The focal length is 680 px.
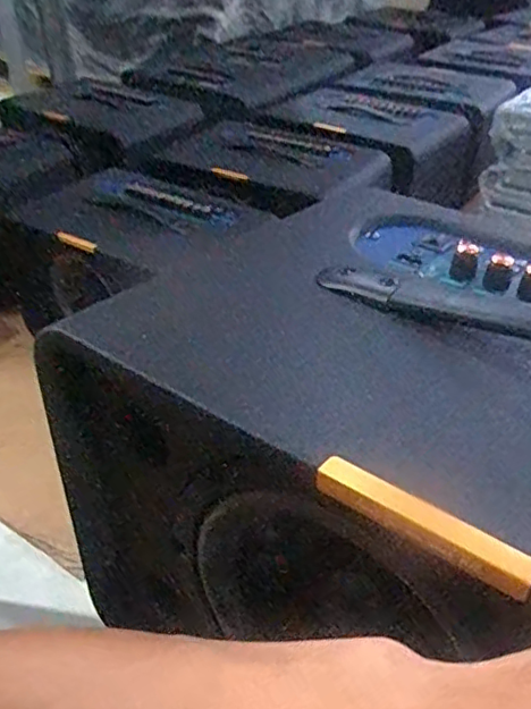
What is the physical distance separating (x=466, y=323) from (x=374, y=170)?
110.1 cm

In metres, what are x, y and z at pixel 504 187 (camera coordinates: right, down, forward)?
(0.496, -0.338, 1.433)

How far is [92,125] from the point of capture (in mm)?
1544

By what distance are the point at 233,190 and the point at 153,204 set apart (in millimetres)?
143

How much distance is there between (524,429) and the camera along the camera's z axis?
12.25 inches

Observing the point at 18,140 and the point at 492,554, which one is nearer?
the point at 492,554

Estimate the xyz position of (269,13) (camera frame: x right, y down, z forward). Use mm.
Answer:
(17, -1012, 2179)

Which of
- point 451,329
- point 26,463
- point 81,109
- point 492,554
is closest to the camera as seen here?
point 492,554

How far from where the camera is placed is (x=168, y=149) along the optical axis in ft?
5.453

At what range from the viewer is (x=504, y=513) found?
31.7 cm

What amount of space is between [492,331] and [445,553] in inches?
5.21

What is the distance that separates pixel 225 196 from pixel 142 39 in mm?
1143

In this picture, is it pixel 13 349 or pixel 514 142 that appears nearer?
pixel 13 349

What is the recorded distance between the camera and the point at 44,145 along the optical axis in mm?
1440

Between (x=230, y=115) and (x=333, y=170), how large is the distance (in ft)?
1.488

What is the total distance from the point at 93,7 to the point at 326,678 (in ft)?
7.662

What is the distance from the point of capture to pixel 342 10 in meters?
2.396

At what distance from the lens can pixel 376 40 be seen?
7.058ft

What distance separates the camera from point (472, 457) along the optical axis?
12.85 inches

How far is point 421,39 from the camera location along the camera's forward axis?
2.201 meters

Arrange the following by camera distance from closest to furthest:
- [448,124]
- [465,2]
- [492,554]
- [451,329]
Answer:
[492,554]
[451,329]
[448,124]
[465,2]

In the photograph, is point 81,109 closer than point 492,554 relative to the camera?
No

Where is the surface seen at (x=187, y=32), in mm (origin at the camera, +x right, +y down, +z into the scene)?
(-211, -879, 2010)
